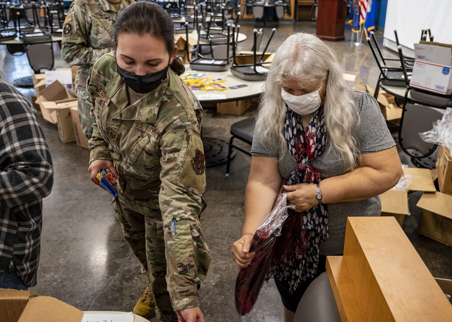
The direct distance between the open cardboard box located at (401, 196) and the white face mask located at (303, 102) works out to 4.9 ft.
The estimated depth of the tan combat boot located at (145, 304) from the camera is 9.1 ft.
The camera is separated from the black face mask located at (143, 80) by 6.5 ft.
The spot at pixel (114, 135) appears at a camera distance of 7.0 ft.
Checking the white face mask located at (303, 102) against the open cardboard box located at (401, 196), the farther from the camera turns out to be the open cardboard box.
